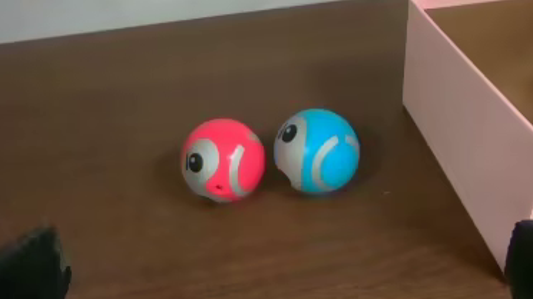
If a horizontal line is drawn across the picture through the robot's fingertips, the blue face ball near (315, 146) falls above it.
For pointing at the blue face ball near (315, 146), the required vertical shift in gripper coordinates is down.
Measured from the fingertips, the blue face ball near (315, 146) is 20.7 centimetres away.
